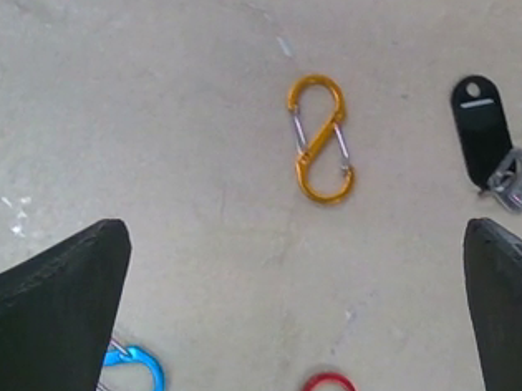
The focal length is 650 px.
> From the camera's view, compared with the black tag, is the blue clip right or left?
left
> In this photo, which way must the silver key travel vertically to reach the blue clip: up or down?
down
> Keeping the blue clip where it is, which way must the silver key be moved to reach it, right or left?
left
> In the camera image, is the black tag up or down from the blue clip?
up
